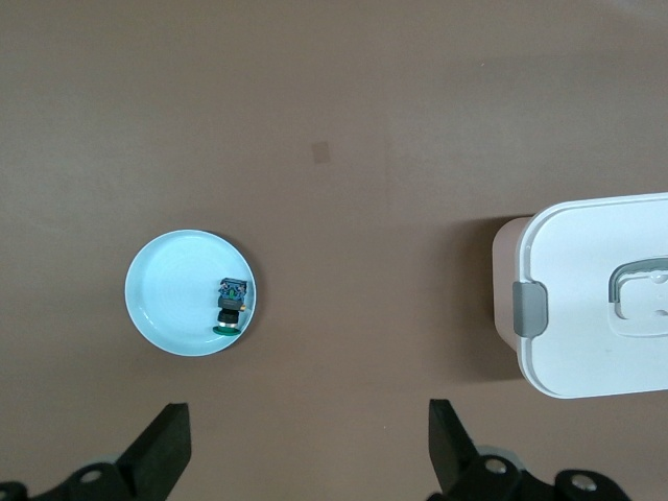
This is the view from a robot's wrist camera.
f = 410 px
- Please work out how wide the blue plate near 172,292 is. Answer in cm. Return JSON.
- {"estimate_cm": 18.6}
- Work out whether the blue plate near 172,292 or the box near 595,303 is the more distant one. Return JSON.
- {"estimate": "blue plate"}
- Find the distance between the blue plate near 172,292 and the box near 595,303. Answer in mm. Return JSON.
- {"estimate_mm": 555}
